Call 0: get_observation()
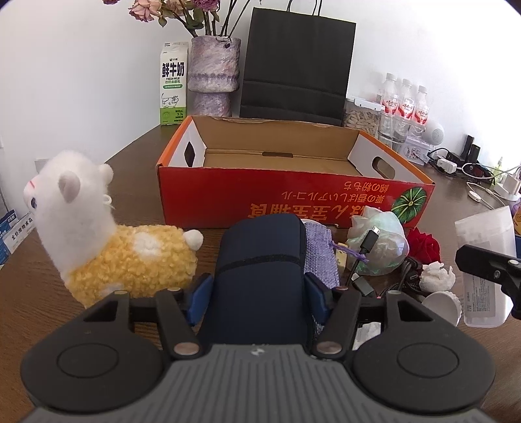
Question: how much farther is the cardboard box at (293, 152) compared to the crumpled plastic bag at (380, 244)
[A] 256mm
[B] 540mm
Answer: A

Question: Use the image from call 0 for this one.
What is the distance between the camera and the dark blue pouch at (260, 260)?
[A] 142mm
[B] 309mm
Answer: A

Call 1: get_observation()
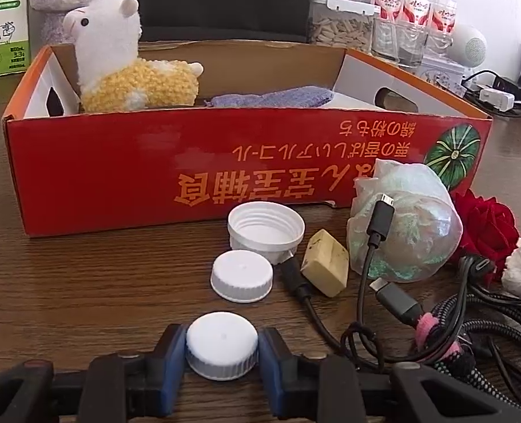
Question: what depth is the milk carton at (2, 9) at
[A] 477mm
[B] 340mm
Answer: A

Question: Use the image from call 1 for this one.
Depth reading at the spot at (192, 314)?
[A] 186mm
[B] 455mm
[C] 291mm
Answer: A

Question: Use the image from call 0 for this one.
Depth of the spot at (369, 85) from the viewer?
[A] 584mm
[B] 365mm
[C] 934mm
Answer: A

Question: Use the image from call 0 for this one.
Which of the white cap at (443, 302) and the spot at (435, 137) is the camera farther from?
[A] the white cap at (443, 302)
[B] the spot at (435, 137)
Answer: B

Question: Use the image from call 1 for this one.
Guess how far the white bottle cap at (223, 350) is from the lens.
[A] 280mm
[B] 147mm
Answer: B

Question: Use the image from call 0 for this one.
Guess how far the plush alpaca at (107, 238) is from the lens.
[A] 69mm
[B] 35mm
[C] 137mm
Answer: C

